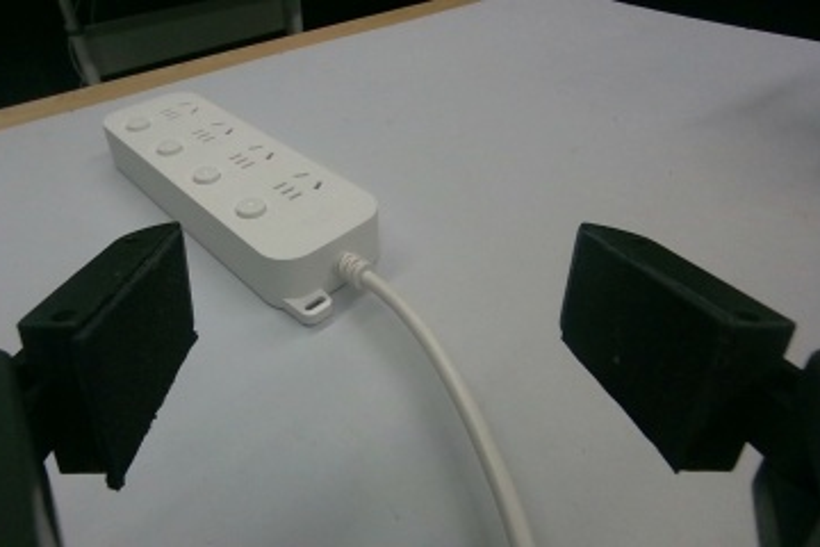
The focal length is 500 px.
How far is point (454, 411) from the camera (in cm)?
19.2
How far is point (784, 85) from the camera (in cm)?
40.2
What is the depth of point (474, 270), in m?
0.25
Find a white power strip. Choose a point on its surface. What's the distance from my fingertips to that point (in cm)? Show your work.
Where the fingertips would meet: pixel (366, 252), depth ≈ 10.8 cm
White power strip: pixel (238, 199), depth ≈ 24.9 cm
Forward = object depth - fingertip depth = 24.9 - 10.8 = 14.1 cm
Right of the fingertips ≈ -5.8 cm
Down from the fingertips ≈ -3.3 cm
Straight-line distance = sqrt(forward^2 + right^2 + down^2) = sqrt(14.1^2 + (-5.8)^2 + (-3.3)^2) = 15.6 cm
